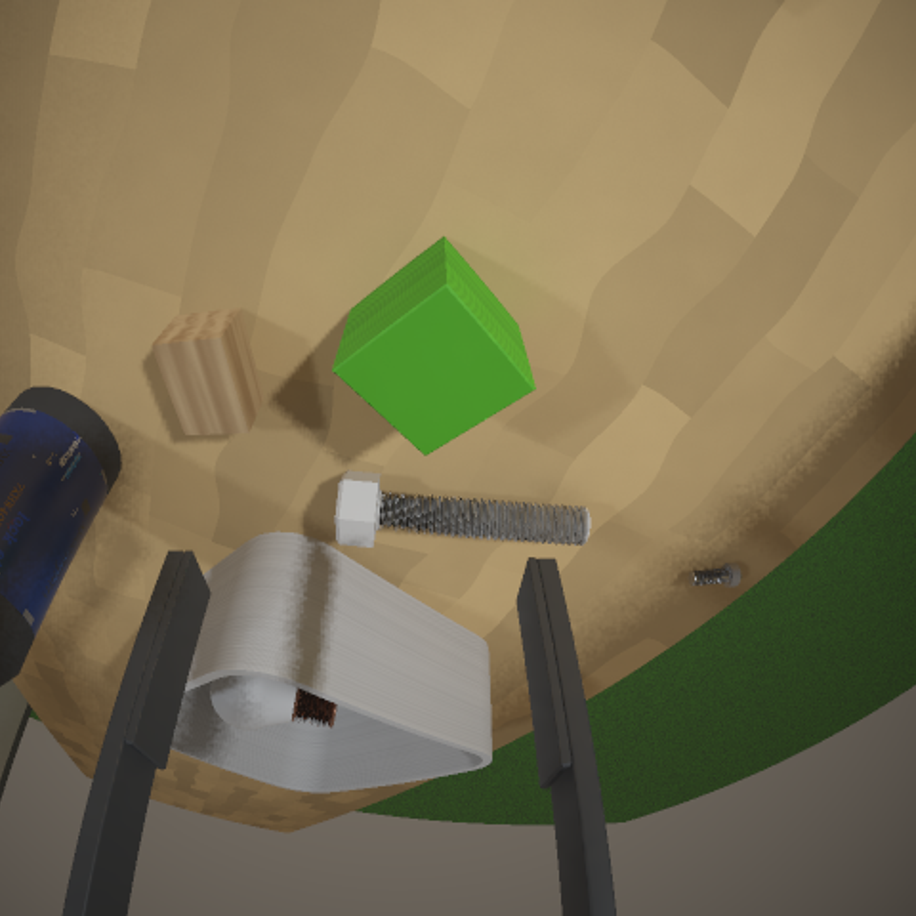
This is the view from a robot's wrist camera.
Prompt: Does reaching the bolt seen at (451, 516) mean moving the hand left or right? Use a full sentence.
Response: Relative to the gripper, the bolt seen at (451, 516) is on the right.

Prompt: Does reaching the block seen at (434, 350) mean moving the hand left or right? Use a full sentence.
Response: Relative to the gripper, the block seen at (434, 350) is on the right.

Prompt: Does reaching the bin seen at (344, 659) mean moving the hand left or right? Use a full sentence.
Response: Relative to the gripper, the bin seen at (344, 659) is on the left.

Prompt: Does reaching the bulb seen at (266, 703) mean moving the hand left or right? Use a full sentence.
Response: Relative to the gripper, the bulb seen at (266, 703) is on the left.

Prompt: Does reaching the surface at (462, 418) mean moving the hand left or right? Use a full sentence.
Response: Relative to the gripper, the surface at (462, 418) is on the right.

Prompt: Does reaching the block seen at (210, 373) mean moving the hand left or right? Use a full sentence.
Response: Relative to the gripper, the block seen at (210, 373) is on the left.

